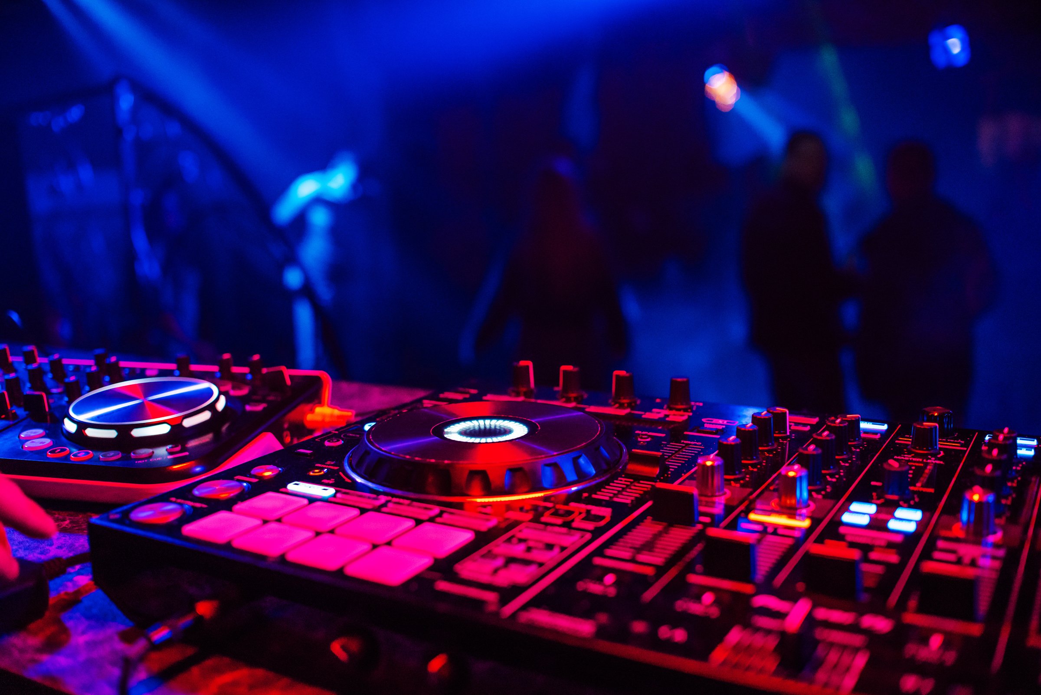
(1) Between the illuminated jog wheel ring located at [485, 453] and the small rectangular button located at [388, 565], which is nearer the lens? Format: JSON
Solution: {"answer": "small rectangular button"}
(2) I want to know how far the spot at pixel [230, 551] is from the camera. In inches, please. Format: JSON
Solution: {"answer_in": 16.8}
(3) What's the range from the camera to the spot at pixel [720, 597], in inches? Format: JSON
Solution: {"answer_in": 14.7}
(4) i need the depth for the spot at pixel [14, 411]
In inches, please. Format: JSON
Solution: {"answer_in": 27.7}
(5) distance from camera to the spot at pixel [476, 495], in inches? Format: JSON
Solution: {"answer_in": 18.9}
